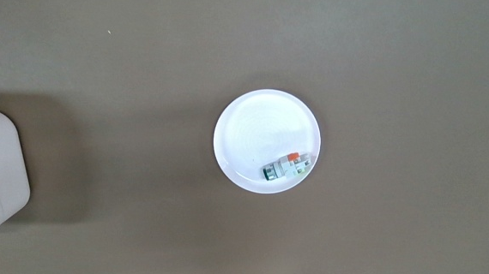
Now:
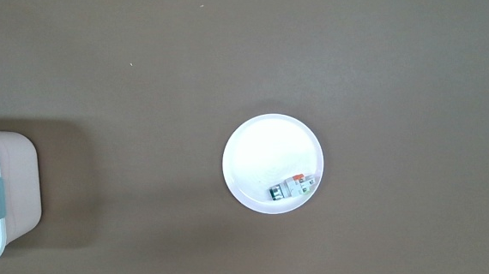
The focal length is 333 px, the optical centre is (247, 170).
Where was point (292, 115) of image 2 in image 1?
[288, 89]
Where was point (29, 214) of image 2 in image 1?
[16, 195]
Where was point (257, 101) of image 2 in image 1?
[250, 74]
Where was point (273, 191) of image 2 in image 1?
[266, 171]
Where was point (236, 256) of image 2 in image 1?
[229, 232]
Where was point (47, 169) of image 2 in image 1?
[30, 146]
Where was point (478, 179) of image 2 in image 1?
[482, 158]
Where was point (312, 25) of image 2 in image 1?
out of view
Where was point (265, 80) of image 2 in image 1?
[259, 50]
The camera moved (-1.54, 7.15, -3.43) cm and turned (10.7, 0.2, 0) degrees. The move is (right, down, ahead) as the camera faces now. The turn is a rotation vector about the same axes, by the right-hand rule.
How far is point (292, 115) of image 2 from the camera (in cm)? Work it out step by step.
In image 1: (288, 89)
Lens distortion: small
With the camera's turn undone = (288, 89) rotated by (-10.7, -0.2, 0) degrees = (286, 153)
Parallax in y = 153 - 115 = 38 px
Pixels from centre = 153 - 170 = -17 px
Depth = (focal length · move down - pixels from centre · move ahead) / parallax = (333 · 7.15 - (-17) · (-3.43)) / 38 = (2380.95 - 58.31) / 38 = 2322.64 / 38 = 61.1 cm
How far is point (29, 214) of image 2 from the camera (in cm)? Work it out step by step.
In image 1: (16, 195)
Lens distortion: small
With the camera's turn undone = (16, 195) rotated by (-10.7, -0.2, 0) degrees = (7, 259)
Parallax in y = 259 - 214 = 45 px
Pixels from centre = 259 - 170 = 89 px
Depth = (focal length · move down - pixels from centre · move ahead) / parallax = (333 · 7.15 - 89 · (-3.43)) / 45 = (2380.95 - (-305.27)) / 45 = 2686.22 / 45 = 59.7 cm
